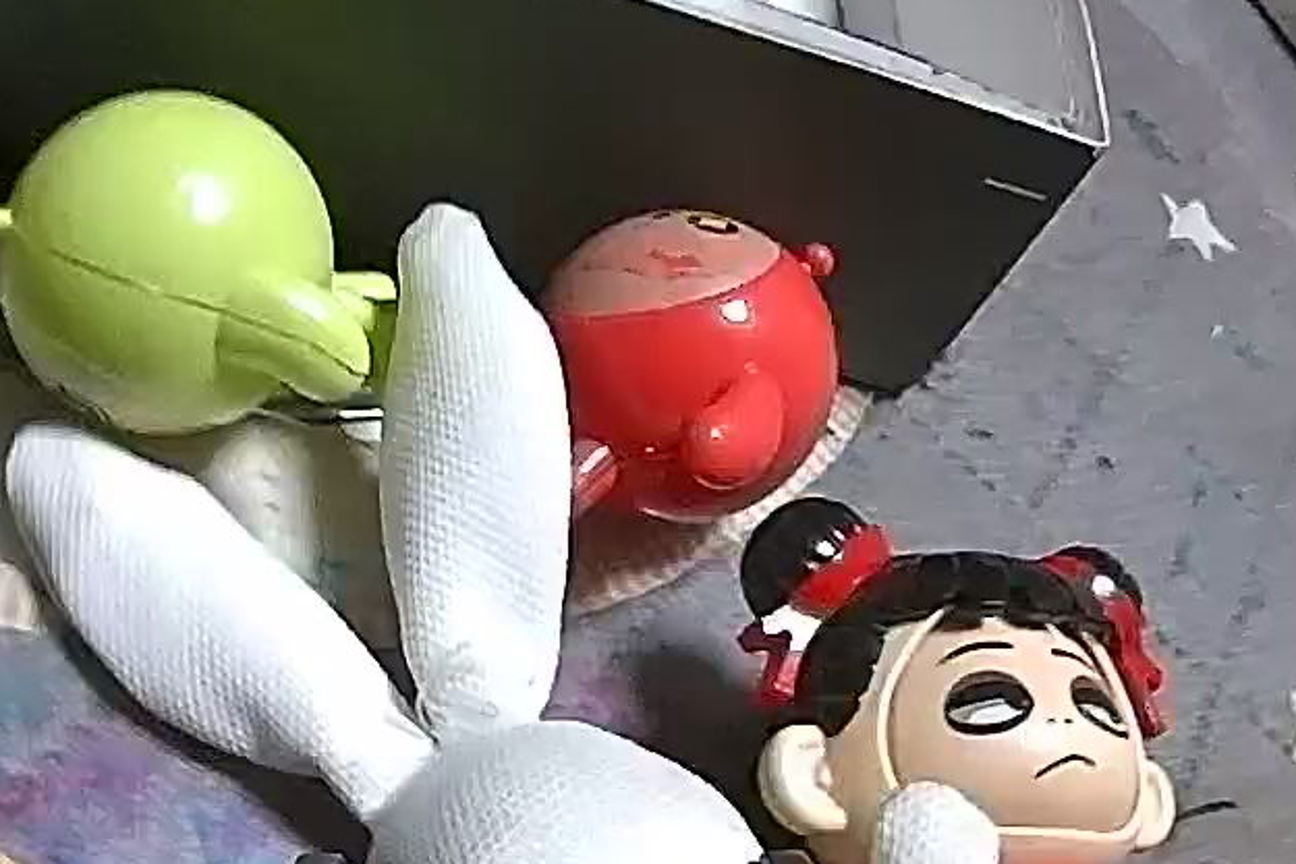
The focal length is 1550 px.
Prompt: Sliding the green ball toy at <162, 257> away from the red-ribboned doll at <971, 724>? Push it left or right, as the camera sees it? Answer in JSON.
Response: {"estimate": "left"}

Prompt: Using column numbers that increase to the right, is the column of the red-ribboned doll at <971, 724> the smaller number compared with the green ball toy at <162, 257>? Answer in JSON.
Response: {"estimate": "no"}

